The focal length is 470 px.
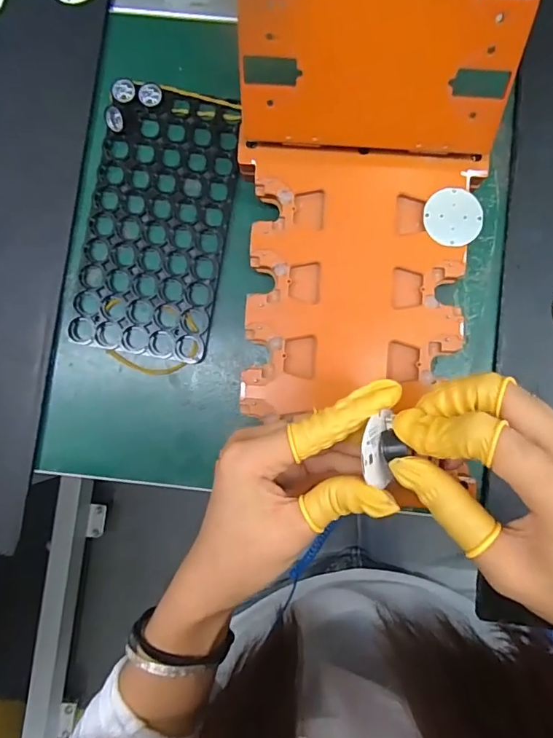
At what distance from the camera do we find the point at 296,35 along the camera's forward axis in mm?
259

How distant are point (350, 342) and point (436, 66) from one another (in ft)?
0.56

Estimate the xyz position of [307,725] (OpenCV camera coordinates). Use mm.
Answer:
(17, 198, 272)

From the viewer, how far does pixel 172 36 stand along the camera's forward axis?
352 mm

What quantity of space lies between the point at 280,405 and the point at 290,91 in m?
0.20

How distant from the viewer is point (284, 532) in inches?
9.27

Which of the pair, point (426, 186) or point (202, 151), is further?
point (202, 151)

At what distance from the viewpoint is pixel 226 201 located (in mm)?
346

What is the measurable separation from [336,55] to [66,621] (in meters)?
1.03

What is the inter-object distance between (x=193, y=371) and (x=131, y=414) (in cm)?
5.4

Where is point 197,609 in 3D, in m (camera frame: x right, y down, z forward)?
(-0.041, 0.125, 0.256)

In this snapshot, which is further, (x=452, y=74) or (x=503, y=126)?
(x=503, y=126)

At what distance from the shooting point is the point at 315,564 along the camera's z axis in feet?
1.55

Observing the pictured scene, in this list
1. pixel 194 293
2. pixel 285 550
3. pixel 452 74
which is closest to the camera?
pixel 285 550

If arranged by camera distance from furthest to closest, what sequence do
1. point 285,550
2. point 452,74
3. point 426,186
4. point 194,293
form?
point 194,293, point 426,186, point 452,74, point 285,550

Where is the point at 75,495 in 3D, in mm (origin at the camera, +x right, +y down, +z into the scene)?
(-382, 239, 928)

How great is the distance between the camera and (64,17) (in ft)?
1.15

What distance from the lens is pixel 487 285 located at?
33.4 cm

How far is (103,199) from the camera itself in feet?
1.15

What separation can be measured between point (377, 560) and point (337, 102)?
0.43m

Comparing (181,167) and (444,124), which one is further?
(181,167)

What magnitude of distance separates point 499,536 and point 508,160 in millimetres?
273

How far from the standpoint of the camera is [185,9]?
13.83 inches
